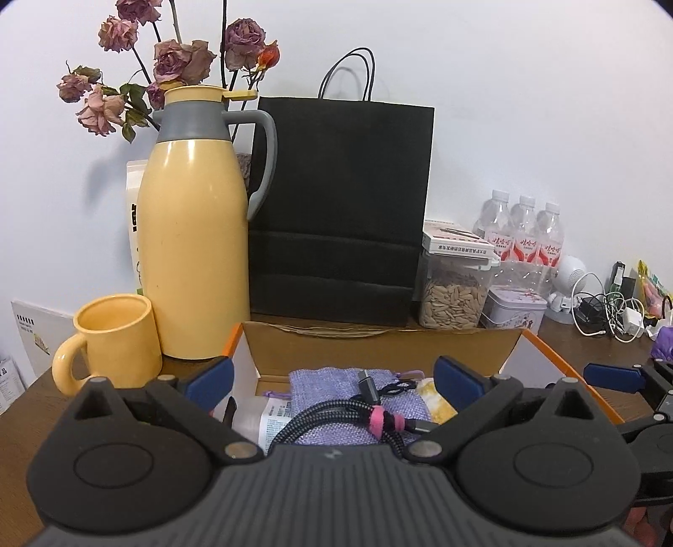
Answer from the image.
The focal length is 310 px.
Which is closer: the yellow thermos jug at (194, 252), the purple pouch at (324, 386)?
The purple pouch.
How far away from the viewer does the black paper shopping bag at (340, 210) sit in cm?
42.9 centimetres.
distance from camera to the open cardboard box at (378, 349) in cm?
31.5 centimetres.
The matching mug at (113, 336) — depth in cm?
24.1 centimetres.
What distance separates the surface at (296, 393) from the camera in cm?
22.2 centimetres.
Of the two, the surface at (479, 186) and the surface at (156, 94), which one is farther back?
The surface at (479, 186).
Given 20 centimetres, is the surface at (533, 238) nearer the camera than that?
No.
